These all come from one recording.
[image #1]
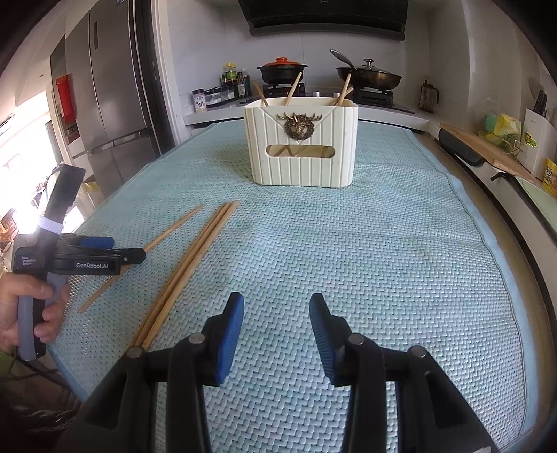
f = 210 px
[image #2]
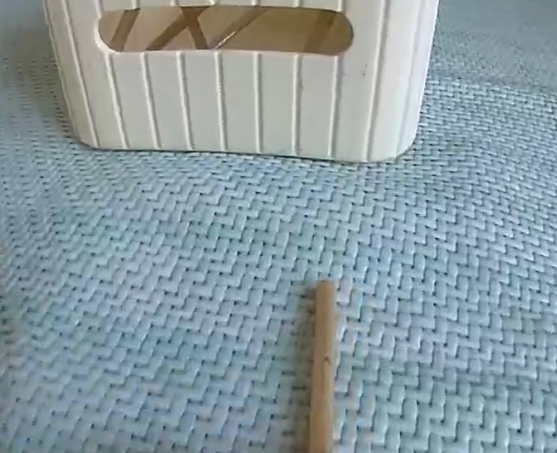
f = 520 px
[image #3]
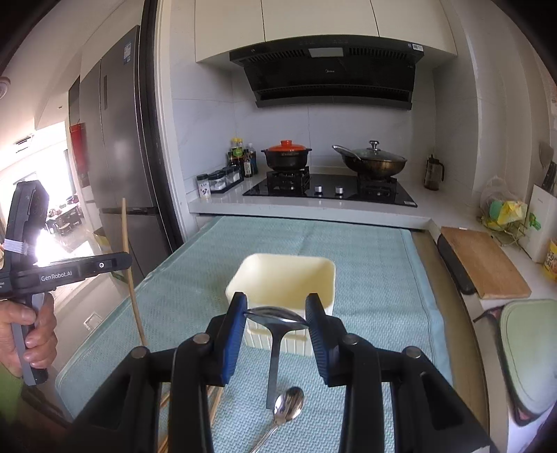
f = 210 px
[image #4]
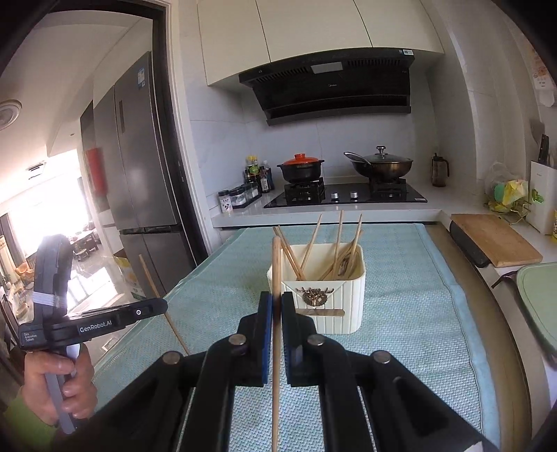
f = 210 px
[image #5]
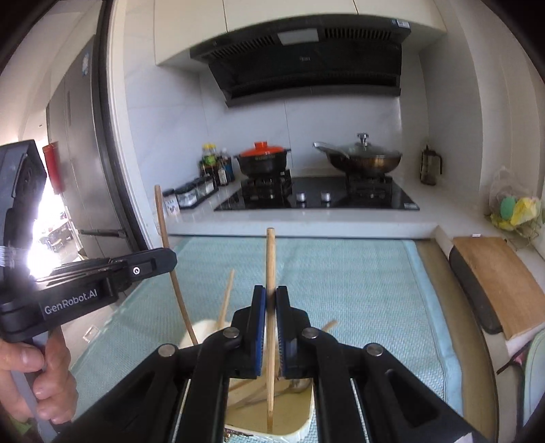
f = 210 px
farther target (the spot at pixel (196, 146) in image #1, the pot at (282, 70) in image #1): the pot at (282, 70) in image #1
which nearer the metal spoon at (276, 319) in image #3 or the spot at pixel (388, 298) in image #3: the metal spoon at (276, 319) in image #3
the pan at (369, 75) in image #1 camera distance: 639 millimetres
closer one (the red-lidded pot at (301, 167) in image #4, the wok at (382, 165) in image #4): the wok
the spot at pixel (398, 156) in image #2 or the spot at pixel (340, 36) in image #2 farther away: the spot at pixel (398, 156) in image #2
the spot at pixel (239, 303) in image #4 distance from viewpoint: 502 millimetres
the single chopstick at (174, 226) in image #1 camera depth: 277 millimetres
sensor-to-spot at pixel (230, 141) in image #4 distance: 1173 millimetres
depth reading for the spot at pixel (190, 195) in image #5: 873 millimetres
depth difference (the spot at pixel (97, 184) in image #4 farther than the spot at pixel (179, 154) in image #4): 397 millimetres
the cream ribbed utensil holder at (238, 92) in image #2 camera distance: 206 millimetres
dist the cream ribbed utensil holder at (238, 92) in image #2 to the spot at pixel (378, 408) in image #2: 132 millimetres
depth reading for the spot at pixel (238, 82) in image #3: 1102 millimetres
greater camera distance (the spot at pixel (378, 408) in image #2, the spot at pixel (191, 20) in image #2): the spot at pixel (191, 20) in image #2
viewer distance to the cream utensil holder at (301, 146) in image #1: 279 millimetres
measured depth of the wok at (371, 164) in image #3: 783 millimetres
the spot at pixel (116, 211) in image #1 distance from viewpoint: 342 millimetres
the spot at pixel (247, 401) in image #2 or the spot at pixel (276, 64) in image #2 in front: the spot at pixel (247, 401) in image #2
